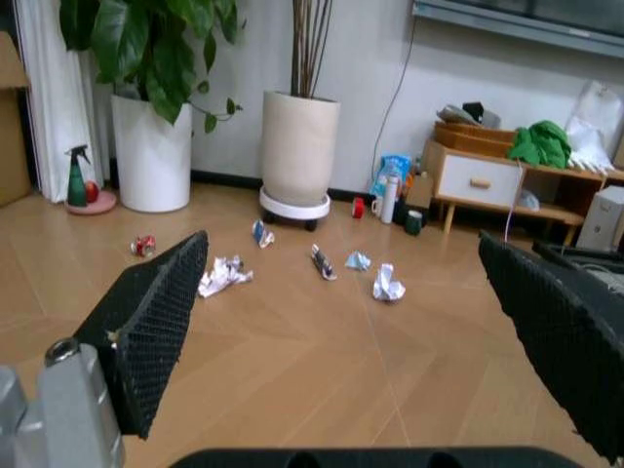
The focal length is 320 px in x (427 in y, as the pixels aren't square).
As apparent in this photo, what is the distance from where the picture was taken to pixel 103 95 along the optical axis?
168.9 centimetres

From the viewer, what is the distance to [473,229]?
81.83 inches

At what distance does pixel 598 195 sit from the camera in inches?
71.76

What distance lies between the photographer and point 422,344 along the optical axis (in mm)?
1064

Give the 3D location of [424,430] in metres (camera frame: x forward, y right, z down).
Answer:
(0.792, 0.293, 0.371)

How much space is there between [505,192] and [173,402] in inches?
76.01

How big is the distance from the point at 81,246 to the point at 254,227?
27.99 inches

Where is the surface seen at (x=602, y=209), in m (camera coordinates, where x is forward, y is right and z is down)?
(1.790, 1.690, -0.116)

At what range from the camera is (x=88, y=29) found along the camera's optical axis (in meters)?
1.375

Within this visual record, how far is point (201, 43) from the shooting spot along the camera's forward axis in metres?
1.815

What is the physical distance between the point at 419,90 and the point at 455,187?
53.4cm

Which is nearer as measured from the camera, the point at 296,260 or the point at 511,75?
the point at 296,260

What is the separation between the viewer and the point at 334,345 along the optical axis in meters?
1.001

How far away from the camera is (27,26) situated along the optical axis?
1346 millimetres

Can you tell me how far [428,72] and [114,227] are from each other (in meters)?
1.893

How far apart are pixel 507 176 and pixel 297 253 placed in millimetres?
1322

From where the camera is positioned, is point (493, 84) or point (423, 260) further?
point (493, 84)

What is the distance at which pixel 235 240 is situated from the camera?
1.484m

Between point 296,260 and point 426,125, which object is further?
point 426,125

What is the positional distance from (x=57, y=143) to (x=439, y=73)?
2136 millimetres

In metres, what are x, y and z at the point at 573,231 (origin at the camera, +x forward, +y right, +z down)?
(1.951, 1.665, -0.021)
